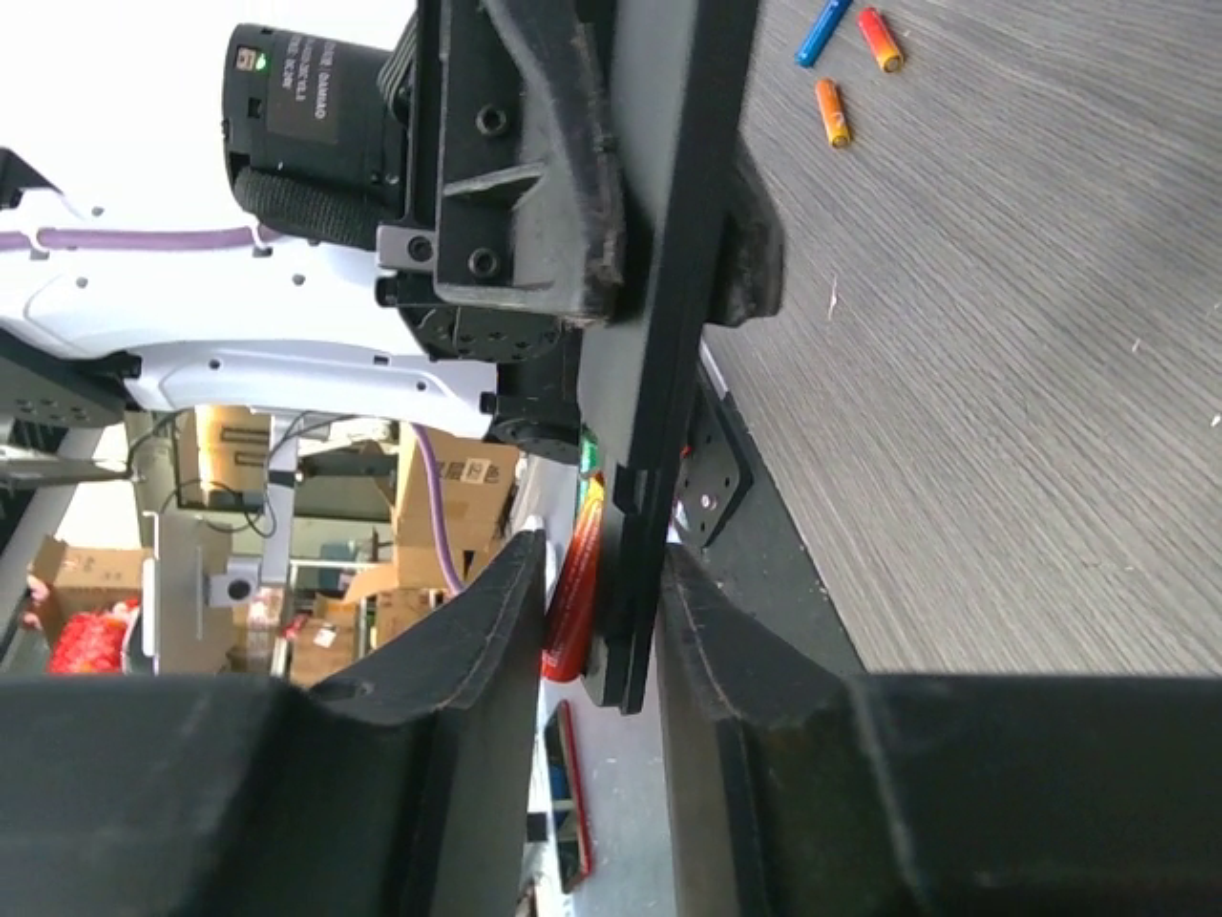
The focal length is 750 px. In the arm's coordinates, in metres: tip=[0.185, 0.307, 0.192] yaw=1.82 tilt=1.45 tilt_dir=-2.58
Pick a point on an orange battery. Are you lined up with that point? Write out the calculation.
Orange battery: pixel (825, 90)
Where the gripper would land if it went straight down: (1191, 606)
Error right in the image ≈ -0.102 m
Error up in the image ≈ 0.286 m
Image right, in the arm's axes = (cos(yaw), sin(yaw)) = (cos(1.82), sin(1.82)) = (-0.247, 0.969)
Image up, in the arm's axes = (-sin(yaw), cos(yaw)) = (-0.969, -0.247)
Move = error right * image right + error up * image up = -0.102 * (-0.247, 0.969) + 0.286 * (-0.969, -0.247) = (-0.252, -0.169) m
New position = tip + move = (0.185, 0.307) + (-0.252, -0.169) = (-0.067, 0.138) m
Distance to move = sqrt((-0.252)^2 + (-0.169)^2) = 0.303 m
Lined up (within 0.02 m)? 0.303 >= 0.02, so no
